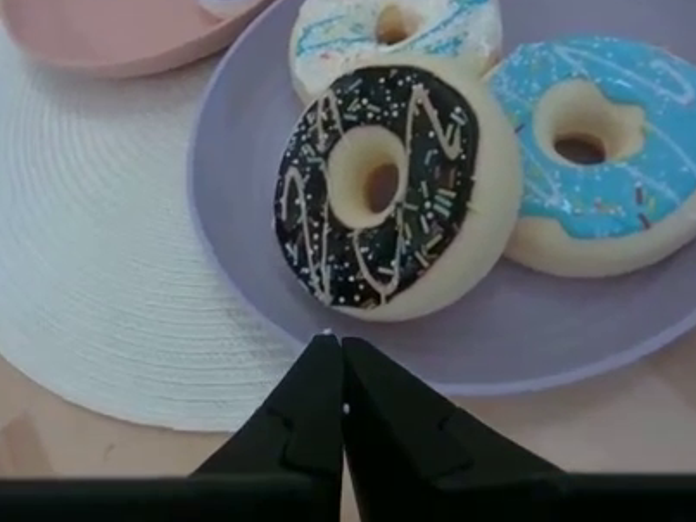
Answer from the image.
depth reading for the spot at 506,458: 64mm
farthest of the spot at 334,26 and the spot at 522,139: The spot at 334,26
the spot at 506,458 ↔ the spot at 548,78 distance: 152mm
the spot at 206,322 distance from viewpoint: 205mm
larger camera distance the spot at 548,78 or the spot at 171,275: The spot at 171,275
